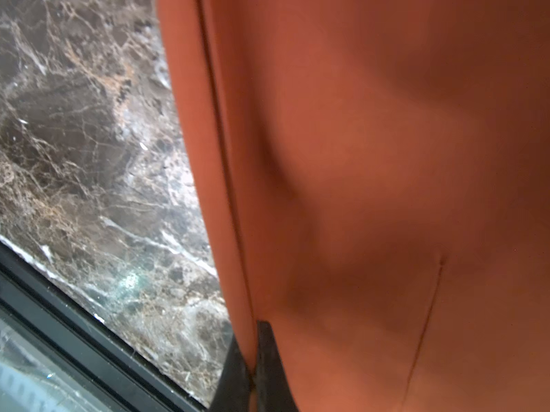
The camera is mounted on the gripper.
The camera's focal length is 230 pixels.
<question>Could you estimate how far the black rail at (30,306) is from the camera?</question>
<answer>143 mm.</answer>
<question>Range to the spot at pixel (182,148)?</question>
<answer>102 mm.</answer>
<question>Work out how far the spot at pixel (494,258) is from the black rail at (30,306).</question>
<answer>260 mm.</answer>
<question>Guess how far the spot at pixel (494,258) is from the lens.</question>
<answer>98 mm.</answer>
